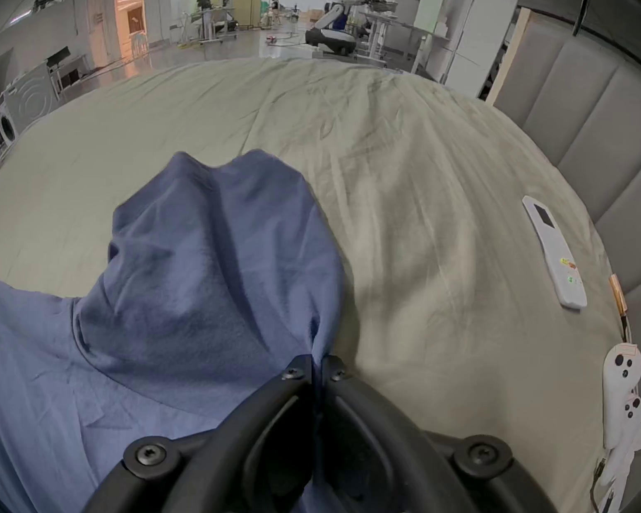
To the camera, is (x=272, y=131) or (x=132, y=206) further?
(x=272, y=131)

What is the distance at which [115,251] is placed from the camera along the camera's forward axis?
0.123m

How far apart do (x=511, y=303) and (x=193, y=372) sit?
0.722ft

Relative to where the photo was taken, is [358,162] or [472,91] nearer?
[358,162]

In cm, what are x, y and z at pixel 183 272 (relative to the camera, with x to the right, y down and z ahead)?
(-7.9, 0.9, 12.1)

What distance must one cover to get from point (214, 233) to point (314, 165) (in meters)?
0.104

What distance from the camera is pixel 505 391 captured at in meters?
0.107

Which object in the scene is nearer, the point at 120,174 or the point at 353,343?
the point at 353,343

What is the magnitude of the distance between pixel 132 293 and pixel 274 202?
0.110m

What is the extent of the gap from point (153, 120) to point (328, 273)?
0.313 meters

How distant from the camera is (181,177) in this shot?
149 millimetres

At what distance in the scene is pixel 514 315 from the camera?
0.450ft

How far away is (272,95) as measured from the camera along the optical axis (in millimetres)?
277

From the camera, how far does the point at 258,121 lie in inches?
9.01

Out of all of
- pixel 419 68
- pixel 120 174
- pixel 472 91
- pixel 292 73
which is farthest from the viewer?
pixel 419 68

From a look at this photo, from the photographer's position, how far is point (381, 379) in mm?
110

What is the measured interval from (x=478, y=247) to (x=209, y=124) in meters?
0.297

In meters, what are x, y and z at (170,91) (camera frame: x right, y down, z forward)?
(-0.260, -0.288, 0.287)

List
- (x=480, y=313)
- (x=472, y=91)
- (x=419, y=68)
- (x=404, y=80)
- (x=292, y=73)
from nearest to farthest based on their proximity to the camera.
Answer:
(x=480, y=313), (x=292, y=73), (x=404, y=80), (x=472, y=91), (x=419, y=68)

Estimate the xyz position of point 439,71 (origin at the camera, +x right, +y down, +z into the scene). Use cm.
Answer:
(158.0, -244.9, 220.8)

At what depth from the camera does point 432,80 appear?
2.409 meters

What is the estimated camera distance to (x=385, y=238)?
15.9cm

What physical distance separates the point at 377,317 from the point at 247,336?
2.82 inches
